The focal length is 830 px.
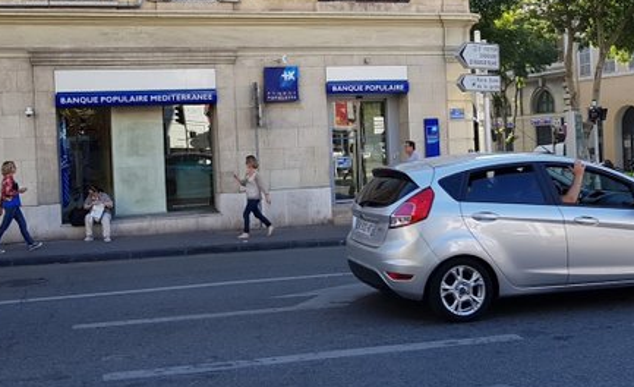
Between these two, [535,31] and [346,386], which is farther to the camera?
[535,31]

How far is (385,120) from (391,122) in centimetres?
14

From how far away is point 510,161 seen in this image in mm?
7925

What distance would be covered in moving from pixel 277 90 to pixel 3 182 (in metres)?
5.79

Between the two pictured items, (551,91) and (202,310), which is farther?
(551,91)

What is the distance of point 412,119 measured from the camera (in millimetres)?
18970

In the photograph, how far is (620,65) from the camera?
4538 cm

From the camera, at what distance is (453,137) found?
757 inches

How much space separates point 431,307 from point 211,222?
10.8 metres

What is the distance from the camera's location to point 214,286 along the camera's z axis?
1050 centimetres

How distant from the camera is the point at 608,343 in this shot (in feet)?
21.9

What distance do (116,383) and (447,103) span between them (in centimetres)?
1420

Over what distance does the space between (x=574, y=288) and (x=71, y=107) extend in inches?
482

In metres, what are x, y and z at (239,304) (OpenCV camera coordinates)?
(-0.83, 1.19, 9.08)

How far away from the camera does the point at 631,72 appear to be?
44683 millimetres

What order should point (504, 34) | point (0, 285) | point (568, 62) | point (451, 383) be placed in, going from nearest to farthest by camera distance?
point (451, 383)
point (0, 285)
point (568, 62)
point (504, 34)

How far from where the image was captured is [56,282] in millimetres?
11706

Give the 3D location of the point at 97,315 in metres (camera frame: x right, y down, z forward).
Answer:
(-2.25, 1.25, 8.75)

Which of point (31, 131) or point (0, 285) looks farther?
point (31, 131)

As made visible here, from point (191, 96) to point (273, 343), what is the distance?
36.4 ft

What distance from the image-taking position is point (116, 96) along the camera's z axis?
17.1m

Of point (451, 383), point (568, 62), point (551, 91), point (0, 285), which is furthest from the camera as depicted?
point (551, 91)

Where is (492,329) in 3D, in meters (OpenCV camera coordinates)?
(1.55, 1.20, 7.33)
